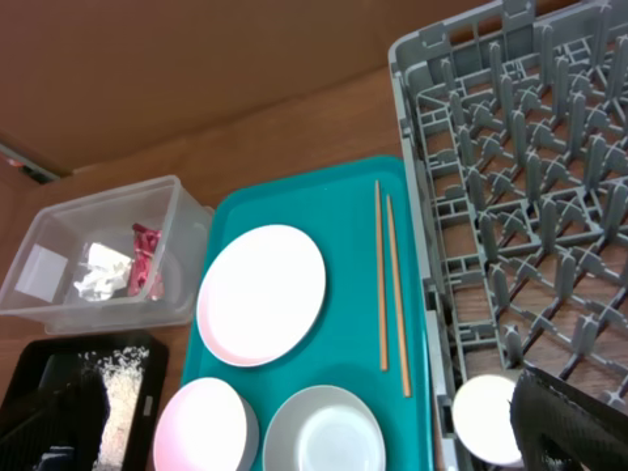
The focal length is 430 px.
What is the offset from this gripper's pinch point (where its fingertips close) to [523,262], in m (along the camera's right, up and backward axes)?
(0.198, 0.009, -0.304)

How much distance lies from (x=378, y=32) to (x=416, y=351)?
44.3cm

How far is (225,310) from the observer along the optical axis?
0.556m

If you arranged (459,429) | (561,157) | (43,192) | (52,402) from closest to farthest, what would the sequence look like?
(52,402), (459,429), (561,157), (43,192)

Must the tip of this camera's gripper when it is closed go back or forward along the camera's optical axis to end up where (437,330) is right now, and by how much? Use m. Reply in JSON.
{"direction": "forward", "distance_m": 0.243}

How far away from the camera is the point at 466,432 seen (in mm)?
289

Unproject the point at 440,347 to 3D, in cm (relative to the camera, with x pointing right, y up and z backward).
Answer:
(9.8, -8.7, -33.0)

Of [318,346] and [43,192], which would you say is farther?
[43,192]

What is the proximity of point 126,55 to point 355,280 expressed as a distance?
506mm

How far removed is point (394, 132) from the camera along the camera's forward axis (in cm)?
58.9

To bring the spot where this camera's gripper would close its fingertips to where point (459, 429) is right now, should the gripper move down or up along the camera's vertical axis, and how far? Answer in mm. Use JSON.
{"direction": "down", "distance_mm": 99}

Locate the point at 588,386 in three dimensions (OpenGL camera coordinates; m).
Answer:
(0.231, -0.127, -0.358)

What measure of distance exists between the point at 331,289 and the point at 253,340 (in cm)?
11.5

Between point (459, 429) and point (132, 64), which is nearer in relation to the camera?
point (459, 429)

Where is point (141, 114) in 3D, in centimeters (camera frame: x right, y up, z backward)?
(-31.8, 22.4, -77.6)

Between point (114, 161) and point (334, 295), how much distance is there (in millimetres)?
625

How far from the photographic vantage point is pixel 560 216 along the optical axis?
425mm

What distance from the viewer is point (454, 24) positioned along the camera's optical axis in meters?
0.496

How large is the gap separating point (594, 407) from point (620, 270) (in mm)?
391

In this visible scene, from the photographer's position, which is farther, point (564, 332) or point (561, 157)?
point (561, 157)

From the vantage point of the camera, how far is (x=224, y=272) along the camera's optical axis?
1.897ft

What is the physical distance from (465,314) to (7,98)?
855mm

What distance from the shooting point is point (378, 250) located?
50.1cm

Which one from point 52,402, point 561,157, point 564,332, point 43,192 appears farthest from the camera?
point 43,192

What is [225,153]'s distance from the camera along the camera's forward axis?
732mm

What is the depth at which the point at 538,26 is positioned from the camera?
0.490 metres

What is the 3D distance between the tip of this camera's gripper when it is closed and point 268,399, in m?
0.414
